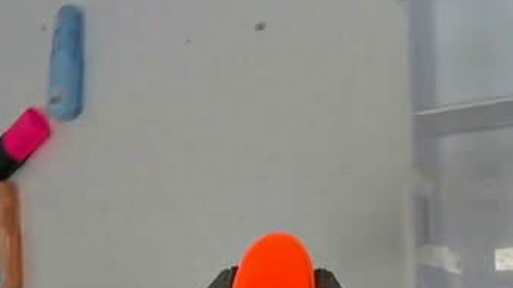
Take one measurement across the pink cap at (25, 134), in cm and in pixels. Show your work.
Real span ≈ 3.9 cm
Opposite edges: (7, 153), (44, 116)
Apparent span = √((44 - 7)² + (153 - 116)²) = 52 px
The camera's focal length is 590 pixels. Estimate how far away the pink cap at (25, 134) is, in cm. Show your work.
Depth = focal length · real span / apparent span = 590 · 3.9 / 52 = 44.2 cm
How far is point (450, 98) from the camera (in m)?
0.282
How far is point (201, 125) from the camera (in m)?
0.363
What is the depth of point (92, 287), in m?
0.393
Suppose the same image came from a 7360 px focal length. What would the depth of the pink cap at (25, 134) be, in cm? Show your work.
Depth = focal length · real span / apparent span = 7360 · 3.9 / 52 = 552.0 cm
